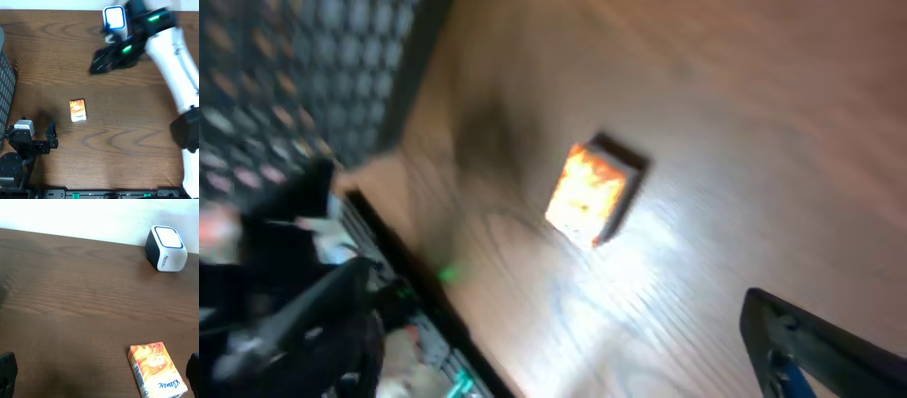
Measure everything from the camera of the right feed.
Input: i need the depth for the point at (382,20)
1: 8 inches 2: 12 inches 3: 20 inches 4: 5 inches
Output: 2
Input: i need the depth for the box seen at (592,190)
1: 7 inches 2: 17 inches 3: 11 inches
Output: 3
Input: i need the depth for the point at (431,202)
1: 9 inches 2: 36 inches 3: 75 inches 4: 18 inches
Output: 4
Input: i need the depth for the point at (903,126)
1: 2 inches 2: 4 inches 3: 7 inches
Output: 3
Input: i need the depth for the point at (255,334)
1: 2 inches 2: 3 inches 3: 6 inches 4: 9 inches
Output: 4
